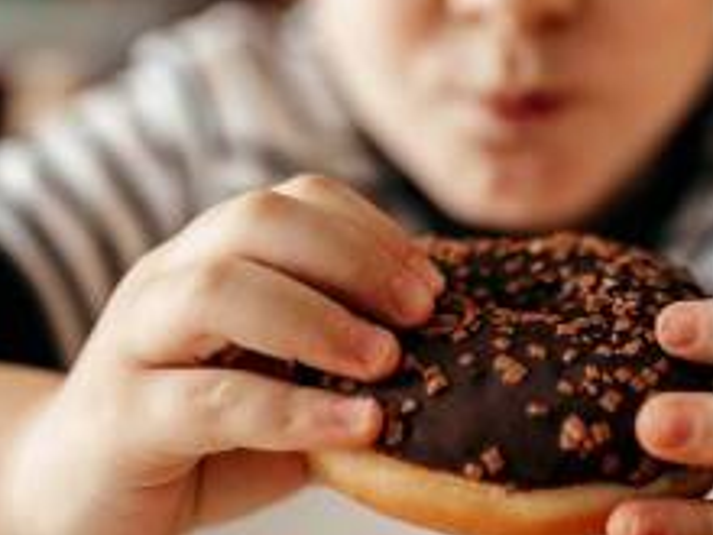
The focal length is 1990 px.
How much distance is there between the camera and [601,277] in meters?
0.40

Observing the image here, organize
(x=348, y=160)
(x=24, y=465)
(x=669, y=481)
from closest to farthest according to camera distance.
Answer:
(x=669, y=481)
(x=24, y=465)
(x=348, y=160)

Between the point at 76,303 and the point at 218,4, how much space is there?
154 centimetres

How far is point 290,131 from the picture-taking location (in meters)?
0.69

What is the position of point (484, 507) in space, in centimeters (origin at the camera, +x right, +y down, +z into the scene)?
(2, 4, 37)

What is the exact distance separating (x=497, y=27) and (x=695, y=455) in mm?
168

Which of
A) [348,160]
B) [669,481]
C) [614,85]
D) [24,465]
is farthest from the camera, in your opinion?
[348,160]

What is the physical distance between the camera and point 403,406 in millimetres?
371

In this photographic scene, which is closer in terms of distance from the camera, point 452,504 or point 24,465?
point 452,504

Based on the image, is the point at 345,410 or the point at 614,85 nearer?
the point at 345,410

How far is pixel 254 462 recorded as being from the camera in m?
0.42

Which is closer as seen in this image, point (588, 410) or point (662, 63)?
point (588, 410)

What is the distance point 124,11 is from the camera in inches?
73.0

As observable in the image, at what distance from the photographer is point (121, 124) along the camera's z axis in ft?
2.32

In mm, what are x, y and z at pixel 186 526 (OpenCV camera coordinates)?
(-36, 56, 439)

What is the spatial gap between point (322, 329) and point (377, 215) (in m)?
0.03

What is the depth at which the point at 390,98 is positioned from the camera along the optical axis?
604 millimetres

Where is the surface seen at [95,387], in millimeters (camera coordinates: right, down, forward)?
(-52, 24, 410)

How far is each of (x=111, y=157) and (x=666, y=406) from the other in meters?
0.35

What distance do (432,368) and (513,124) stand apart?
7.5 inches

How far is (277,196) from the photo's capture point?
38cm

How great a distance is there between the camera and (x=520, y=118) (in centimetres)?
55

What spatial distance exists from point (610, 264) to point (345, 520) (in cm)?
11
